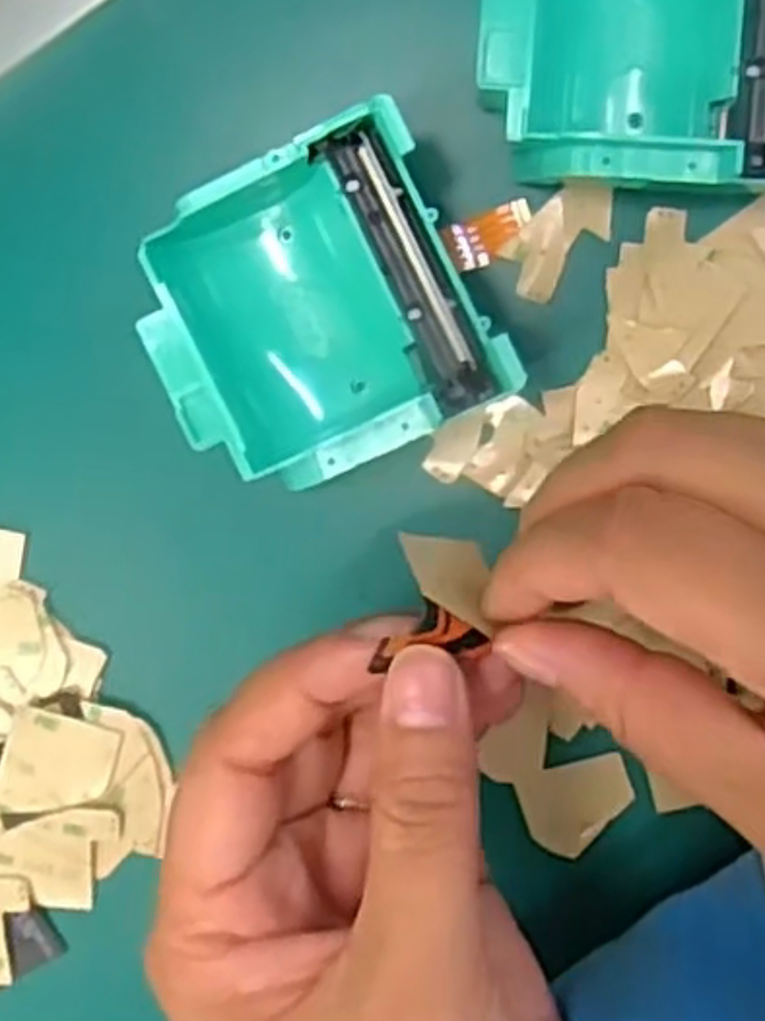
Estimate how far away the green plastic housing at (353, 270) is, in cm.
27.4
